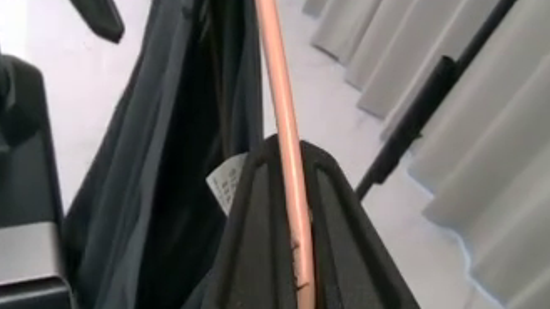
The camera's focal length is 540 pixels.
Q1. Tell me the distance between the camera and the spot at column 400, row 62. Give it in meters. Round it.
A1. 2.0 meters.

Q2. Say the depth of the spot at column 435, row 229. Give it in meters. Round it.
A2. 1.8 meters.

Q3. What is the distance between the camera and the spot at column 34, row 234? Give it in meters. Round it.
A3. 0.4 meters.

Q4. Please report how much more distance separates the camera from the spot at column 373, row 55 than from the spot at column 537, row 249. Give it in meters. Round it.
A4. 0.6 meters.

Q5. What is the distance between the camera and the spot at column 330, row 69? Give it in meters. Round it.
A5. 2.3 meters.

